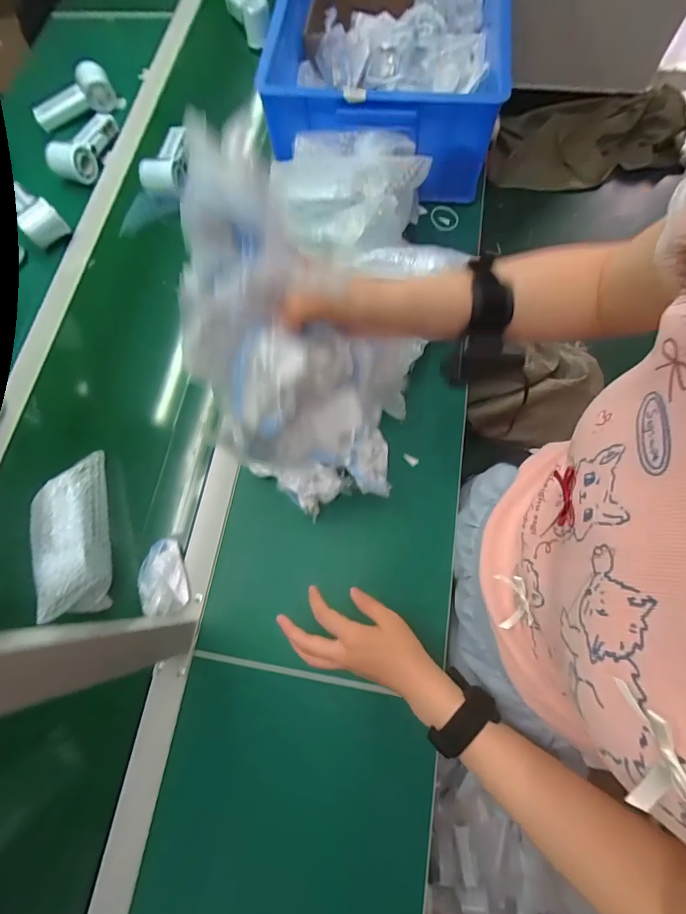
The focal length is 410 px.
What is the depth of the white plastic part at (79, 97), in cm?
76.7
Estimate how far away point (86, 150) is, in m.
0.703
